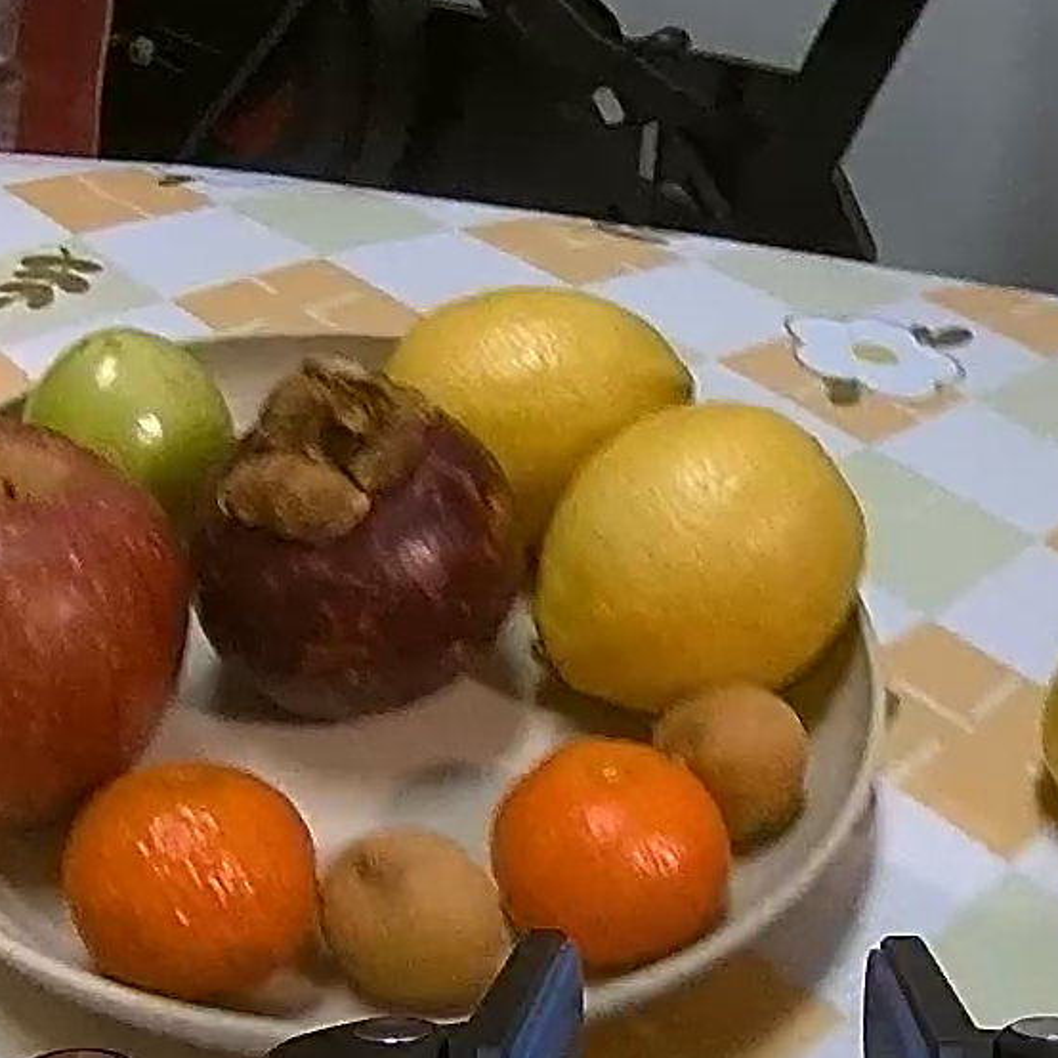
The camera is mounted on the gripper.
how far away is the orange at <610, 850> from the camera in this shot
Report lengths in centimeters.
20.7 cm
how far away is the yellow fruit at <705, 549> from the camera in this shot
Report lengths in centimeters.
24.3 cm
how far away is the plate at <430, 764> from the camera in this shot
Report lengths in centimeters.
24.6 cm
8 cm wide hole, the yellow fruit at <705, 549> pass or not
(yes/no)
yes
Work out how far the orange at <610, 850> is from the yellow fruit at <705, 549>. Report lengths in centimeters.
6.0 cm
